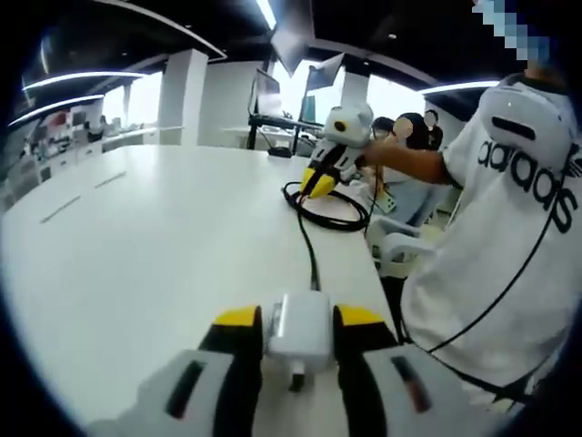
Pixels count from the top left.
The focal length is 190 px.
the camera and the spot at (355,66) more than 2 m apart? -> Yep
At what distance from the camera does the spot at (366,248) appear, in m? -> I'd say 0.238 m.
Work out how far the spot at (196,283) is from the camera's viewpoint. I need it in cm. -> 14.6 cm, roughly.
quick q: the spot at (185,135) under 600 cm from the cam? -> Yep
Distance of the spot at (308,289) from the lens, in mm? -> Somewhere near 164 mm.
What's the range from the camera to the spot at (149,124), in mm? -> 3585 mm, roughly.
